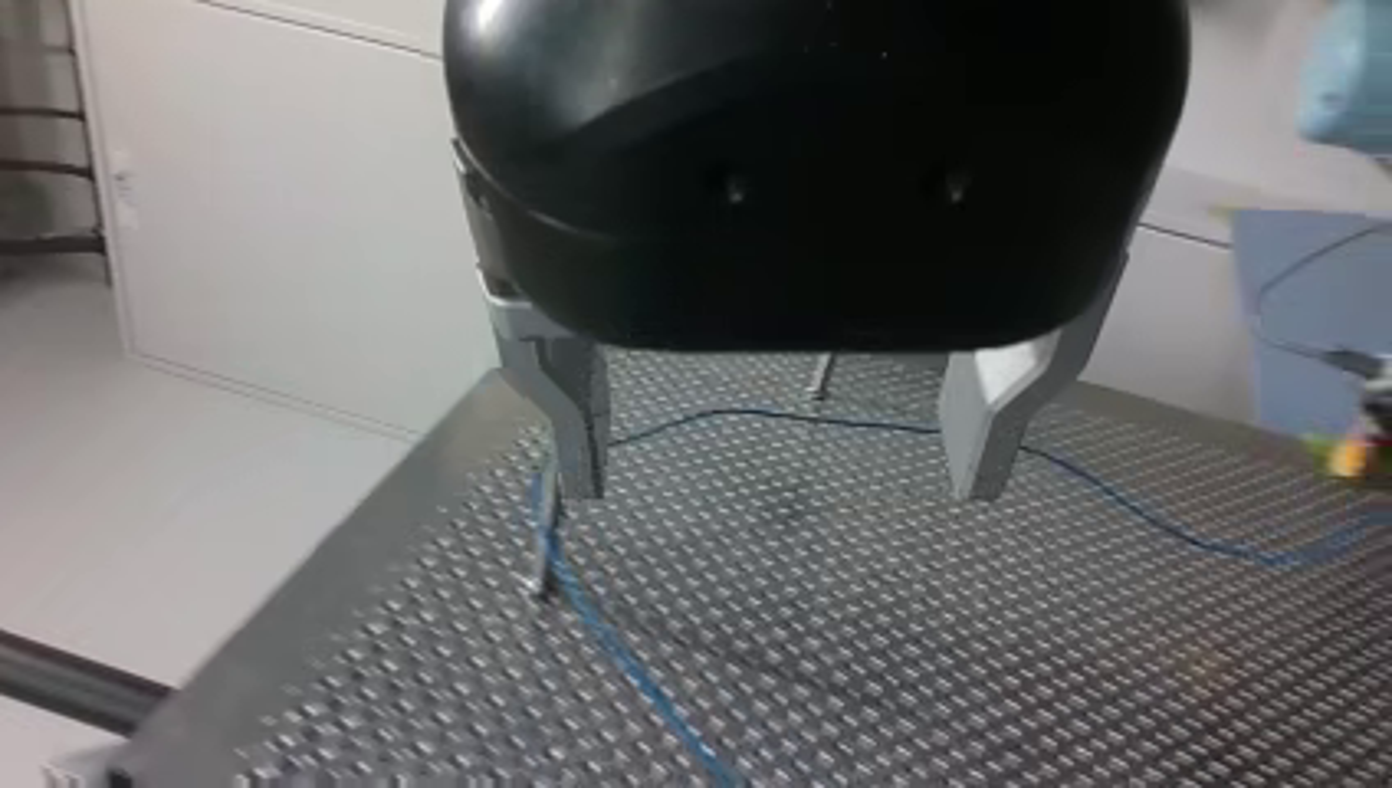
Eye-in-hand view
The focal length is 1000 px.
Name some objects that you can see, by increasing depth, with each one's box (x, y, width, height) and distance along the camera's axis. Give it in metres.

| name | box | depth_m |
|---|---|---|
| metal rod | [0, 630, 171, 105] | 0.514 |
| metal rod | [529, 456, 36, 145] | 0.554 |
| blue panel | [1234, 210, 158, 223] | 1.191 |
| white cabinet | [1083, 230, 171, 190] | 1.366 |
| white cabinet | [82, 0, 414, 430] | 1.620 |
| metal rod | [0, 230, 105, 26] | 1.968 |

